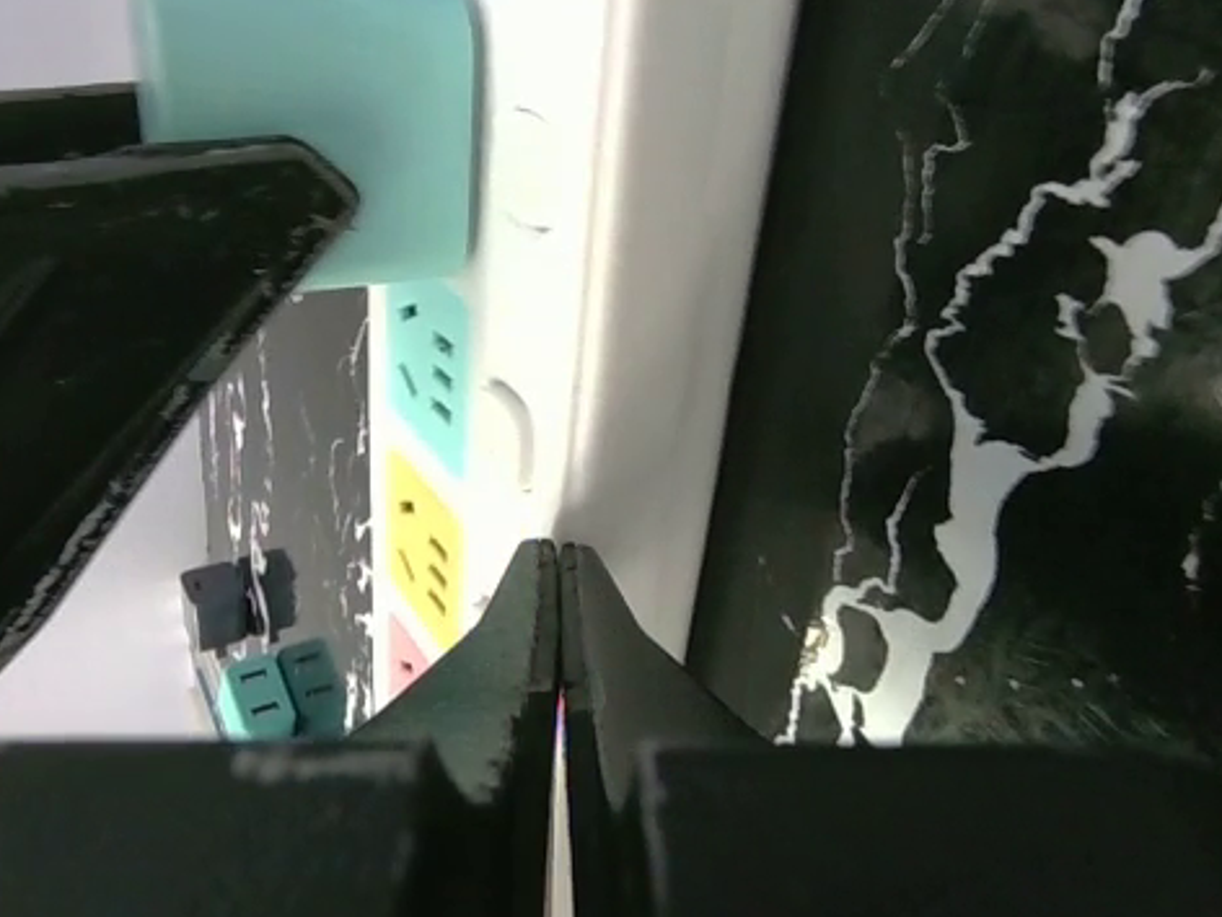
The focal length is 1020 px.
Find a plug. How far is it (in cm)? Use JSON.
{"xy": [317, 120], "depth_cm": 13.2}
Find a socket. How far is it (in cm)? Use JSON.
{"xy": [627, 187], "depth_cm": 12.4}
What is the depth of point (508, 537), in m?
0.16
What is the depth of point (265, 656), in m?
0.48
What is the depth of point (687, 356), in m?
0.14
